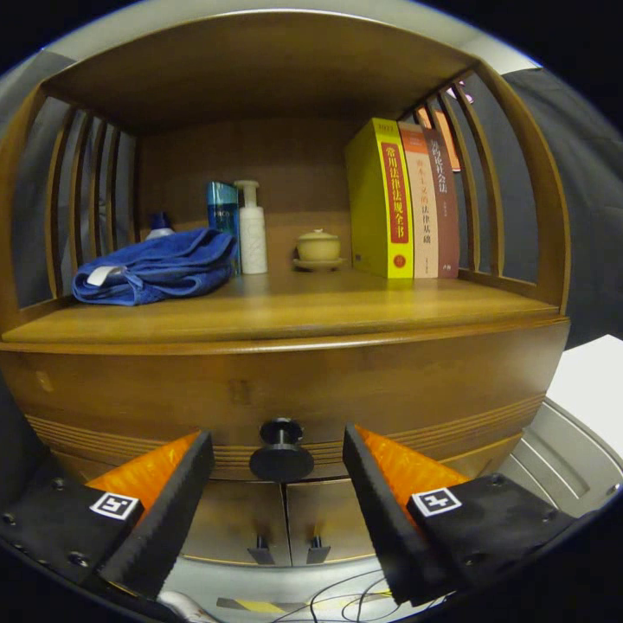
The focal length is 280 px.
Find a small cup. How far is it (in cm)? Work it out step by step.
Position in the image: (319, 245)
Edge pixels: (297, 245), (339, 244)
Size in pixels = √((339 - 297)² + (245 - 244)²) = 42 px
Physical size ≈ 6.6 cm
Distance from the camera = focal length × physical size / size in pixels = 280 × 6.6 / 42 = 44.0 cm
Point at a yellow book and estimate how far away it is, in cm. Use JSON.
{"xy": [373, 150], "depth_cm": 31.2}
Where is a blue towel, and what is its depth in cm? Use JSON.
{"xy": [173, 266], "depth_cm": 26.6}
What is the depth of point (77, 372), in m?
0.171
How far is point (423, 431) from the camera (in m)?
0.187
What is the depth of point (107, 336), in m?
0.171
